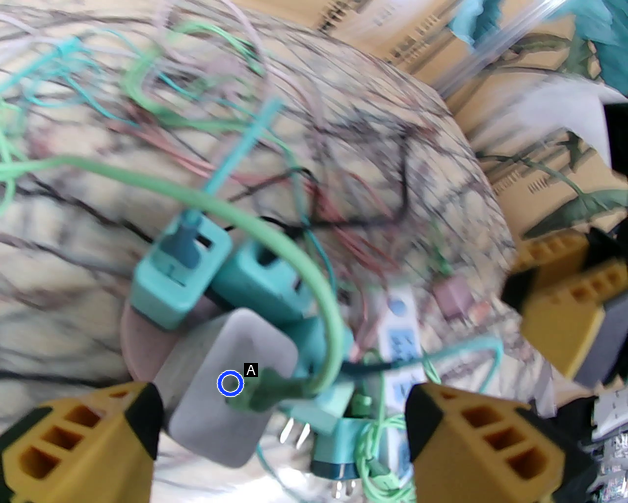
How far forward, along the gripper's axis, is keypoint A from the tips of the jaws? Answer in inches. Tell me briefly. Close to 0.3 inches.
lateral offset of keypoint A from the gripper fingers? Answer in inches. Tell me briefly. 0.5 inches left or so.
